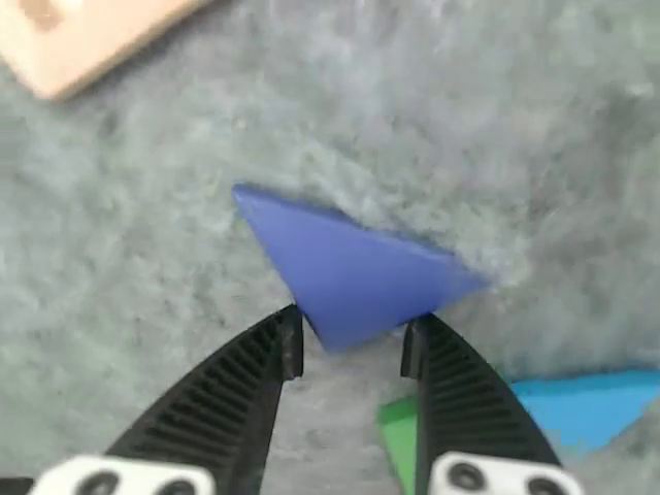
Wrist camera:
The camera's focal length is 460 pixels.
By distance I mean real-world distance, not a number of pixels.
* **distance pixel 284,57 to pixel 516,151:** 5.8 centimeters
* **camera range to pixel 317,212:** 11.1 centimeters
* **pixel 442,193 depth from viewpoint:** 11.5 centimeters
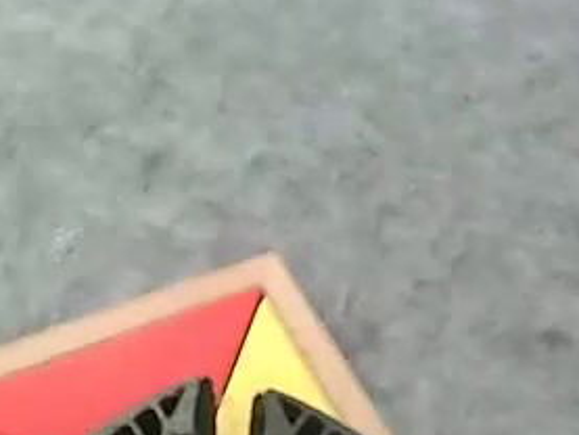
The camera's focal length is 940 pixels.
* **distance pixel 502,74 to pixel 465,162:** 5.8 centimeters
* **camera range to pixel 465,162:** 36.3 centimeters
* **pixel 502,74 depth from viewpoint:** 39.9 centimeters
